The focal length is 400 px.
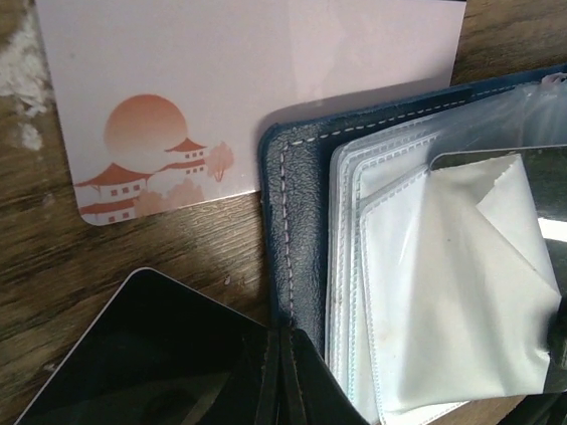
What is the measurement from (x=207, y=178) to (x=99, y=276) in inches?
0.99

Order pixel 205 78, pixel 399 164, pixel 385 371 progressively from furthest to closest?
1. pixel 385 371
2. pixel 399 164
3. pixel 205 78

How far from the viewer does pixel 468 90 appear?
0.10 m

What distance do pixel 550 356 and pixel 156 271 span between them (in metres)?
0.11

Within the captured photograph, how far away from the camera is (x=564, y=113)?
114mm

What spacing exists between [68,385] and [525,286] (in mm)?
105

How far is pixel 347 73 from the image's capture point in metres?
0.08

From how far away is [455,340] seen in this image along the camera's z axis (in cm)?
10.4

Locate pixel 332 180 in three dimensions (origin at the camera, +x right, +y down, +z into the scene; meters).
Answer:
(0.010, -0.007, 0.081)

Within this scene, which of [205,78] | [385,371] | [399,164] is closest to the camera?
[205,78]

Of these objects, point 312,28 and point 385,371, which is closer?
point 312,28

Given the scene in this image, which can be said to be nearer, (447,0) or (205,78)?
(205,78)

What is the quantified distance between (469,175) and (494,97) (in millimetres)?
28

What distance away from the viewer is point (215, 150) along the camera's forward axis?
69mm

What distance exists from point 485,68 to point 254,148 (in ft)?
0.23

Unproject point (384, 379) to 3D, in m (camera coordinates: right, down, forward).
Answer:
(0.028, 0.046, 0.108)

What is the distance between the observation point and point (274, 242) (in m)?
0.08

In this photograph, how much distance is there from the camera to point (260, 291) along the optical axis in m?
0.09

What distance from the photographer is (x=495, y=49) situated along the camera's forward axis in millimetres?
102

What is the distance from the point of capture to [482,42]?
0.322 feet

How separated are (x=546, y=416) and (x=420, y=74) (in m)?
0.35

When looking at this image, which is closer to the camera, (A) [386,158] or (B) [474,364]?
(A) [386,158]

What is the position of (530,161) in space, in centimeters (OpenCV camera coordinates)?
(5.1, -1.1, 8.2)
